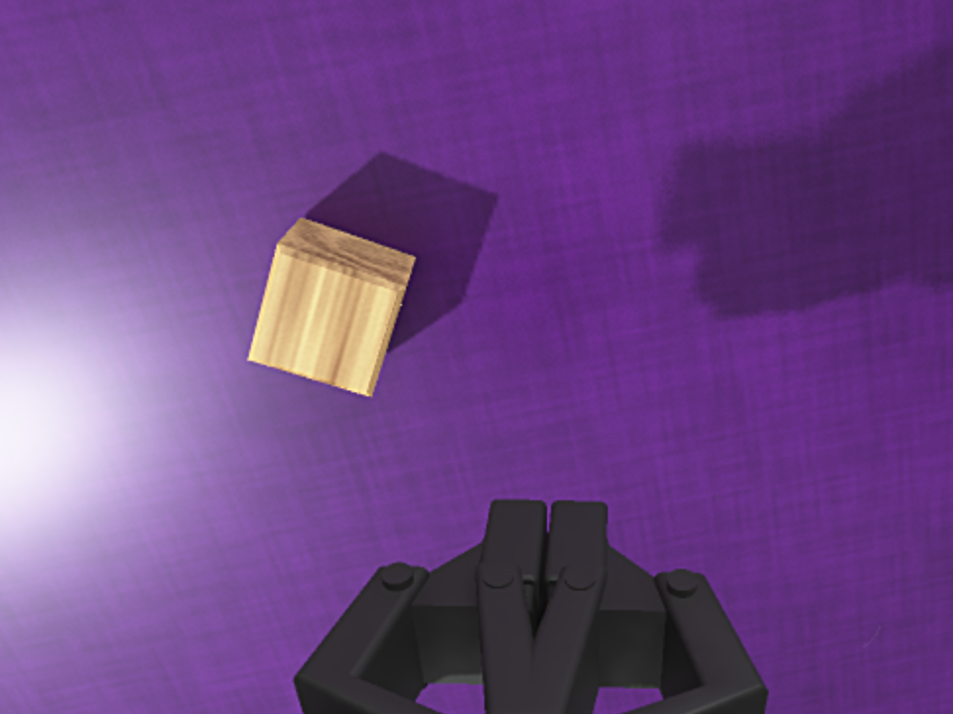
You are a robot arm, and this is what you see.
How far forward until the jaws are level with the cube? Looks like 0.037 m.
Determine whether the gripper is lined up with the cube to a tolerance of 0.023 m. No
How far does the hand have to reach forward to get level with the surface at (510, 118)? Close to 0.071 m.
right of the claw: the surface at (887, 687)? Yes
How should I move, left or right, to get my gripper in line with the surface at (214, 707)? My answer: left.
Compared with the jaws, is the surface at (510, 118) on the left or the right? Confirmed: left.
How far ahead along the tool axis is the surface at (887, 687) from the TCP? 0.056 m or so.
